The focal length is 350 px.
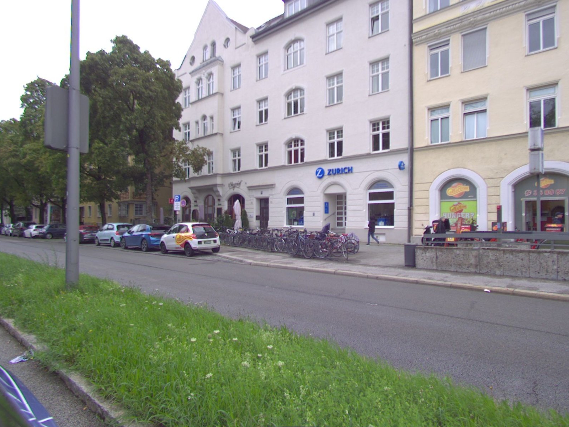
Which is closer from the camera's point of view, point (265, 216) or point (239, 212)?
point (239, 212)

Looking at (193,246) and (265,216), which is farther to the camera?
(265,216)

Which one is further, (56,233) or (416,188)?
(56,233)

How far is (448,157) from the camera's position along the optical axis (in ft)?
59.7

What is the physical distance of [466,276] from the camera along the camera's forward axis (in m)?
9.31

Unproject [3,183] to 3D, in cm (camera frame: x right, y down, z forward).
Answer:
(-3440, -360, 4478)

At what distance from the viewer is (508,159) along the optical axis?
1631 cm

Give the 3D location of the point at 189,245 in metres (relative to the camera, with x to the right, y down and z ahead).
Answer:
(-4.52, 1.47, 17.00)

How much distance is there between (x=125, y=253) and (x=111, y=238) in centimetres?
422

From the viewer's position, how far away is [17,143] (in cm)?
3727

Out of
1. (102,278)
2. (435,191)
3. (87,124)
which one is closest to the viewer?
(87,124)

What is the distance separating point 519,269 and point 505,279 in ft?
1.98

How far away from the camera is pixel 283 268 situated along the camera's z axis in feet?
40.6

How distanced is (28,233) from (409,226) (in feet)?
125

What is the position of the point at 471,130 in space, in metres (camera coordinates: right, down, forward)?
(9.60, -4.15, 17.82)

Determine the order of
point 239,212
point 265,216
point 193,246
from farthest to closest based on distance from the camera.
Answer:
point 265,216
point 239,212
point 193,246

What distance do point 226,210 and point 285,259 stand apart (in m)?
17.9

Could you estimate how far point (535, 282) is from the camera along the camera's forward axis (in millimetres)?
8239

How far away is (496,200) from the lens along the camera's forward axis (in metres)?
16.6

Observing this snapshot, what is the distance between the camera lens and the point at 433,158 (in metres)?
18.7

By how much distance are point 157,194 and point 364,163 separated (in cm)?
3301

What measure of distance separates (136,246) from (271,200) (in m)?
10.3

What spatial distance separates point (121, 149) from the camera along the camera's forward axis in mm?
23455
